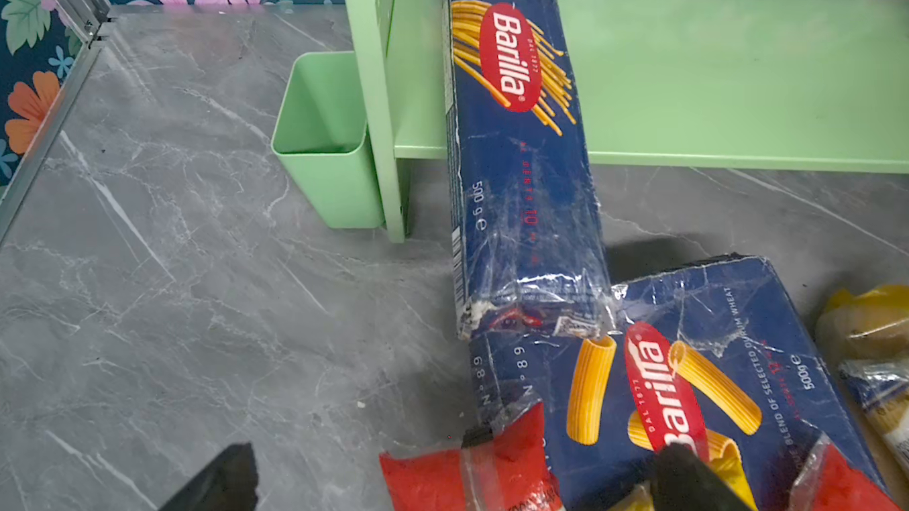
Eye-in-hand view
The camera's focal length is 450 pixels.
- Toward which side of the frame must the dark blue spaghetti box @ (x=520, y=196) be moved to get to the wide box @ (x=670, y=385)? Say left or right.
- right
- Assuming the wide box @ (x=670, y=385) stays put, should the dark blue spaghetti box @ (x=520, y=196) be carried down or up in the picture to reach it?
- down
